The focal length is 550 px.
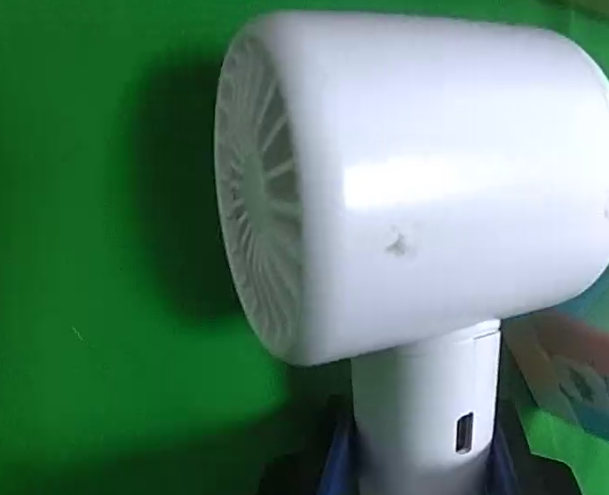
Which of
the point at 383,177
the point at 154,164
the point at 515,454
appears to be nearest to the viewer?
the point at 383,177

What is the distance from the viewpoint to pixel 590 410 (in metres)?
0.126

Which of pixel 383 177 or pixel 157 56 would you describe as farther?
pixel 157 56

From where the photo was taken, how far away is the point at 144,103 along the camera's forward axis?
111 millimetres

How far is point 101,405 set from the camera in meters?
0.117

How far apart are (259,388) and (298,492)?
0.150 feet

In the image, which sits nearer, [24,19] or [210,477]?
[24,19]

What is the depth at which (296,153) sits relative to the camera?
0.067 meters

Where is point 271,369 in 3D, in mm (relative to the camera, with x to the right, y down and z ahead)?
(-9, 29, 131)

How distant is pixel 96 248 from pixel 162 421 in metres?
0.043

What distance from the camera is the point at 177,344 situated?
12.2 centimetres

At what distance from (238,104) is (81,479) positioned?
0.313ft

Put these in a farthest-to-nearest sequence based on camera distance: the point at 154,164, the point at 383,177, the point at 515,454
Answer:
1. the point at 154,164
2. the point at 515,454
3. the point at 383,177

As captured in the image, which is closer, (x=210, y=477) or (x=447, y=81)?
(x=447, y=81)

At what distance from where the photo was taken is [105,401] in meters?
0.117

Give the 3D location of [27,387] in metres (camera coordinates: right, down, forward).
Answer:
(-0.064, 0.030, 0.111)

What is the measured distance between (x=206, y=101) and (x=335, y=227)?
0.062m

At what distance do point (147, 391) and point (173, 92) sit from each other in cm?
6.6

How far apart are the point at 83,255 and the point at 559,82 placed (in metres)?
0.098

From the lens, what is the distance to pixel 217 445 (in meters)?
0.128

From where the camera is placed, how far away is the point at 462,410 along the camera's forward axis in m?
0.090

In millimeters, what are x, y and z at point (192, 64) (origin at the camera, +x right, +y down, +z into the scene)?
(-25, -39, 113)

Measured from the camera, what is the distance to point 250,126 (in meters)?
0.078
